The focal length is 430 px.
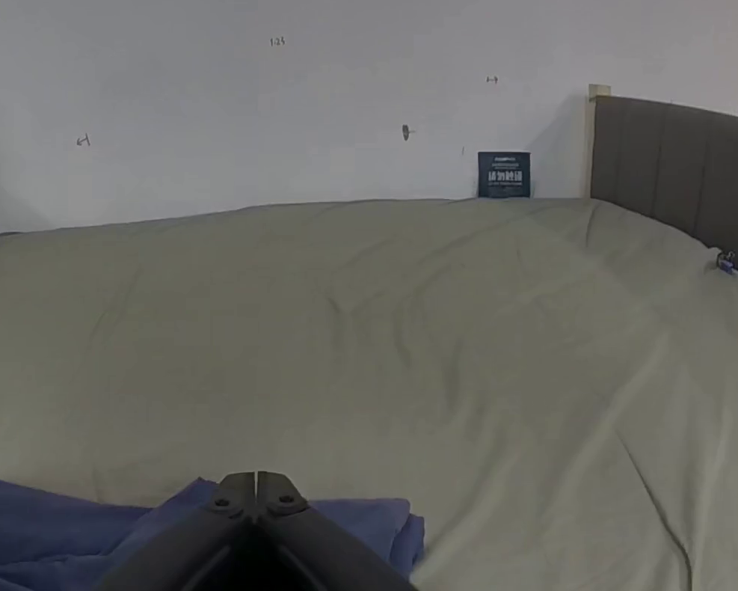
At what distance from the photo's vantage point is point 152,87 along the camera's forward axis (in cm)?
102.7

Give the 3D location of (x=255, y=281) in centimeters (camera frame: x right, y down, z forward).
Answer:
(-18.3, -2.3, 67.1)

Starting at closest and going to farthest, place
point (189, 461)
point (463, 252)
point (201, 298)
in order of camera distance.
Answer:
point (189, 461) → point (201, 298) → point (463, 252)

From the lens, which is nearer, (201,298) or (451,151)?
(201,298)

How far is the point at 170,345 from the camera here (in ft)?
1.631

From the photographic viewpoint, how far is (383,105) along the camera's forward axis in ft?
3.749

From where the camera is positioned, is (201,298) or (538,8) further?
(538,8)

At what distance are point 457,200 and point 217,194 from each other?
69.5 cm

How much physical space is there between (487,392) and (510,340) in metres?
0.110

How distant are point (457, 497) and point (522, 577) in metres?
0.087

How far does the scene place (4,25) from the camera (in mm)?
826

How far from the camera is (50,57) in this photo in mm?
918

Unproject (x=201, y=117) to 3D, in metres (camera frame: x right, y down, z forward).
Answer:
(-0.460, -0.520, 1.087)

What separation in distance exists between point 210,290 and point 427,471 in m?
0.453

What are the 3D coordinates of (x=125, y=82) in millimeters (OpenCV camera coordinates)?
(-682, -644, 1003)

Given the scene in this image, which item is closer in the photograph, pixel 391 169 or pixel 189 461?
pixel 189 461

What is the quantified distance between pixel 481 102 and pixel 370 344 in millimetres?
966

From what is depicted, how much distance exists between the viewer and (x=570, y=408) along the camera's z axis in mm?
410

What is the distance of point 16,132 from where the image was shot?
3.250ft

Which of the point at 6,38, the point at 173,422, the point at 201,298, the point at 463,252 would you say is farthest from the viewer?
the point at 6,38

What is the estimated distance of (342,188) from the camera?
1.229 metres

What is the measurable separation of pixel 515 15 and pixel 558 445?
3.961 ft

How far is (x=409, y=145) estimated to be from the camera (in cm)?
120.1
